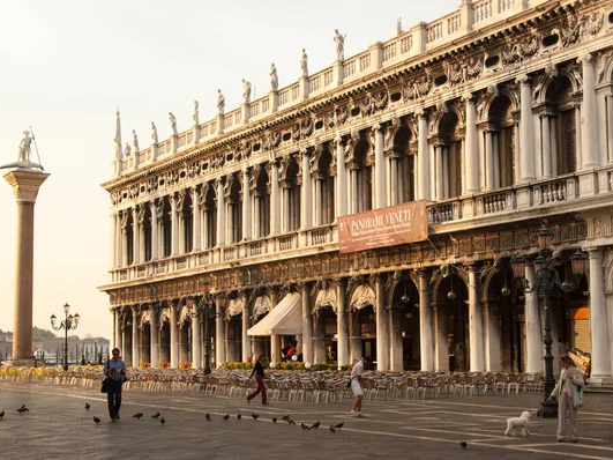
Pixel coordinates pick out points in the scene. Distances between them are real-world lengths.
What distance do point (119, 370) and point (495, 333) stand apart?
52.9 ft

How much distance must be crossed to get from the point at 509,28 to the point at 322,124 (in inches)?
490

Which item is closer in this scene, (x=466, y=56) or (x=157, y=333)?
(x=466, y=56)

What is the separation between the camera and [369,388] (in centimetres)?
3159

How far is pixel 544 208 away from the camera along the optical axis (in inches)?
1365

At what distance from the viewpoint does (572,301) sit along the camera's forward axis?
36499mm

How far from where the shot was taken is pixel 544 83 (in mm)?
36010

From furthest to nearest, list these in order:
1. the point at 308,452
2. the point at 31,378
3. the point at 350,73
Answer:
the point at 31,378 > the point at 350,73 > the point at 308,452

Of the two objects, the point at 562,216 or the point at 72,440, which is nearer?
the point at 72,440

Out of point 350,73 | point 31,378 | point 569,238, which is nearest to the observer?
point 569,238

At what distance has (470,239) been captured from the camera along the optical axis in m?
38.4

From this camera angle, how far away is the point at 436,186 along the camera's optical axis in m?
40.9

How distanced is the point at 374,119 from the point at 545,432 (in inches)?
990

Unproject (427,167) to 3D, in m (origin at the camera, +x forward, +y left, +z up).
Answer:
(41.42, -4.37, 2.27)

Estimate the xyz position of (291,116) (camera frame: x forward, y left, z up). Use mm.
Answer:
(49448, 645, 4889)

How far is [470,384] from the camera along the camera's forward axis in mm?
33260

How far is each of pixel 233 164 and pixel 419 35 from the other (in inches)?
638

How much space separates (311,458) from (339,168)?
30.7 metres

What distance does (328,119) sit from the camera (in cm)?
4721

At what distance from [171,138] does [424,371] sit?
28039 mm

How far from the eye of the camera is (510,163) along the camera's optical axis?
38.3m

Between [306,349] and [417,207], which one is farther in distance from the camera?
[306,349]

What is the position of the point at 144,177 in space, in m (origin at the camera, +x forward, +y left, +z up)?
(64.42, 9.04, 2.94)
